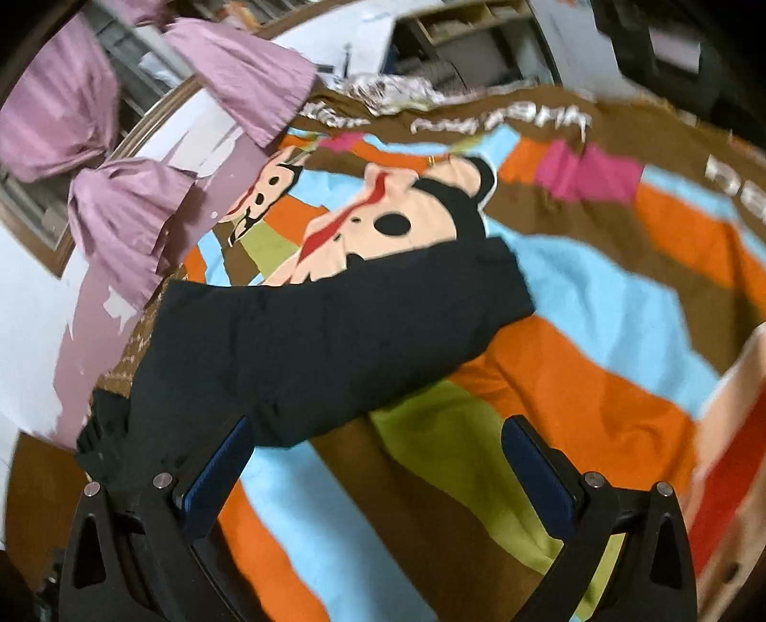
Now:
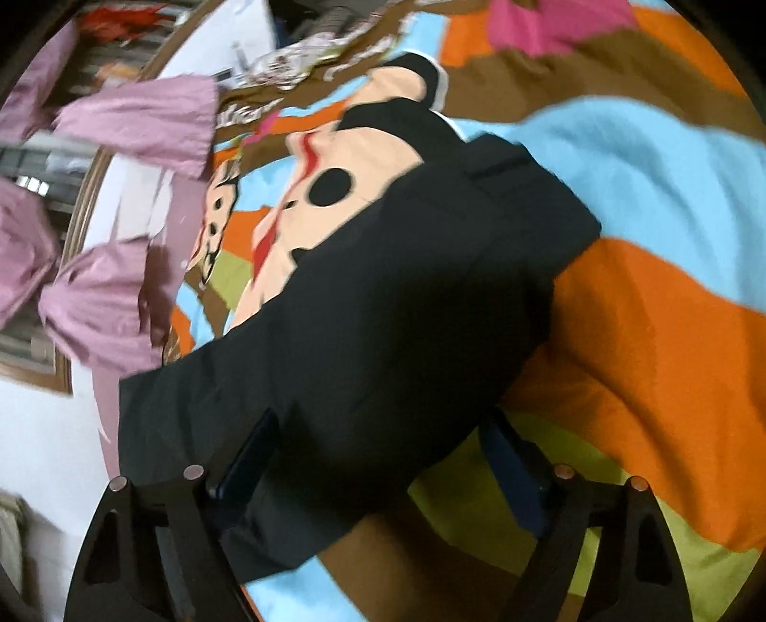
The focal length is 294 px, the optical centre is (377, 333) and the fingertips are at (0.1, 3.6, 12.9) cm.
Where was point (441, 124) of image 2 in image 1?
[478, 218]
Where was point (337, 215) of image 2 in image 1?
[390, 245]
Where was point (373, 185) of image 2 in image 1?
[420, 238]
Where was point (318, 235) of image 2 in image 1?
[372, 252]
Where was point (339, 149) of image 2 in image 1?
[408, 202]
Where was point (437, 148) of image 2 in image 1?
[469, 234]
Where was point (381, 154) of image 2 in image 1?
[433, 220]
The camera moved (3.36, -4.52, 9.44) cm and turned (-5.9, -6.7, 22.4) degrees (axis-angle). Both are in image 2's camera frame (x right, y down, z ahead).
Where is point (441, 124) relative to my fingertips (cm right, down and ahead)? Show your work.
Same point in image 1: (478, 218)
Lens distortion: too large to triangulate
Estimated depth: about 14.4 cm
Right of the camera: about 3.9 cm
Down from the camera: about -12.8 cm
From the fingertips = (right, down, depth) - fingertips = (3.9, -12.8, 14.4) - (0.1, 3.6, 12.9) = (3.8, -16.4, 1.5) cm
Between the fingers? no
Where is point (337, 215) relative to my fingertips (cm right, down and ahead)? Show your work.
Same point in image 1: (390, 245)
Lens distortion: small
Corrected for the turn = (390, 245) rotated by (5.9, 6.7, -22.4) degrees = (383, 206)
Shift in x = 383 - 337 = 46 px
Pixels from centre = 383 - 377 = 6 px
Depth = (focal length * move right - pixels from centre * move ahead) / shift = (294 * 3.36 - 6 * 9.44) / 46 = (987.84 - 56.64) / 46 = 931.2 / 46 = 20.2 cm
Right of the camera: about -3.0 cm
Down from the camera: about -8.7 cm
From the fingertips = (right, down, depth) - fingertips = (-3.0, -8.7, 20.2) - (0.1, 3.6, 12.9) = (-3.1, -12.3, 7.3) cm
Between the fingers? no
